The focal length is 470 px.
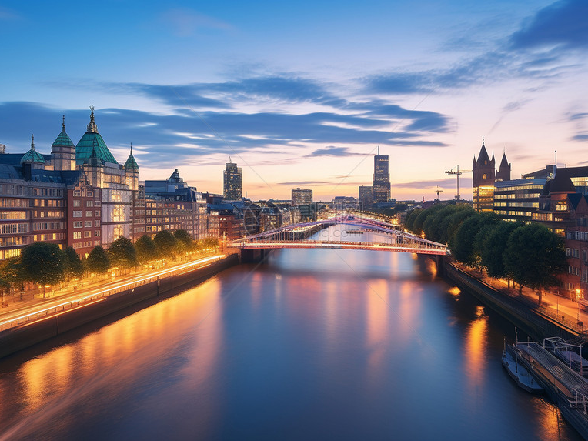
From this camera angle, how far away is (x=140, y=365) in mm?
28087

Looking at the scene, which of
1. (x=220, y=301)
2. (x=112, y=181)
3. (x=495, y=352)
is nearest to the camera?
(x=495, y=352)

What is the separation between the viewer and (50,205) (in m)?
47.9

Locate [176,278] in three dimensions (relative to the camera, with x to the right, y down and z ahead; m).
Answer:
(-13.17, 6.49, 53.61)

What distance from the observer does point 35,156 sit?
58.2 metres

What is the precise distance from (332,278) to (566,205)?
29.3 meters

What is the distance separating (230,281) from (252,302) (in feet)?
46.2

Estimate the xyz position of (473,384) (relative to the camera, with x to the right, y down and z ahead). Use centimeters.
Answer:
(953, 869, 2499)

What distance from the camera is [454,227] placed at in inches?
2621

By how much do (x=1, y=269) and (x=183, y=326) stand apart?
15033mm

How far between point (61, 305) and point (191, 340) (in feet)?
32.0

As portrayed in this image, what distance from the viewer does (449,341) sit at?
32824mm

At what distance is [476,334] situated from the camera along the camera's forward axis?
3400cm

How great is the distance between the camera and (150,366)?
2800 centimetres

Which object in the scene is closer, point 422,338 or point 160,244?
point 422,338

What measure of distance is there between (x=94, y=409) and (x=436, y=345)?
70.0 feet

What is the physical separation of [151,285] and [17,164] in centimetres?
2646

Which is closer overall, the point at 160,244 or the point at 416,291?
the point at 416,291

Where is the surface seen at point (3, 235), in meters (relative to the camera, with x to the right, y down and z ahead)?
(-25.03, 1.33, 41.44)

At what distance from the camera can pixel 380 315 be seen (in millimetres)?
40362

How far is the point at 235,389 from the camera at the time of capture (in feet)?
81.4

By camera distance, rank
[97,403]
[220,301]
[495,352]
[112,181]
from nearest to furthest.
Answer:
[97,403], [495,352], [220,301], [112,181]

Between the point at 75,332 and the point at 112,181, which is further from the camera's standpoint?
the point at 112,181
